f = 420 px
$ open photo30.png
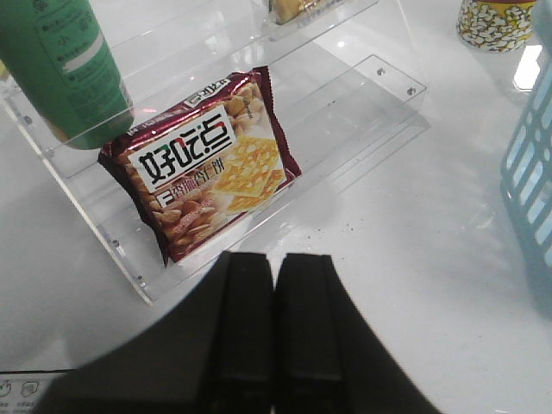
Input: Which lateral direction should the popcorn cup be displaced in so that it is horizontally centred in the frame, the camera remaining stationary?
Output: left
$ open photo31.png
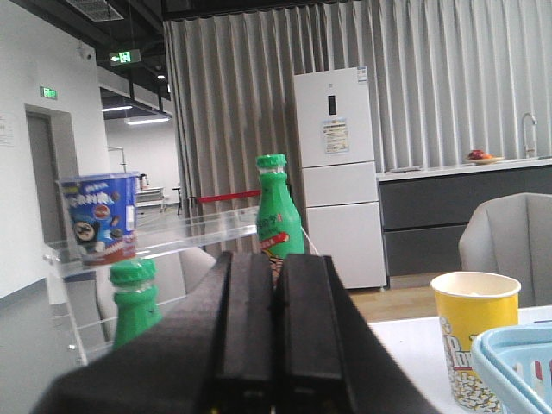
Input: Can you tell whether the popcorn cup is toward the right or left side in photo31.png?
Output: left
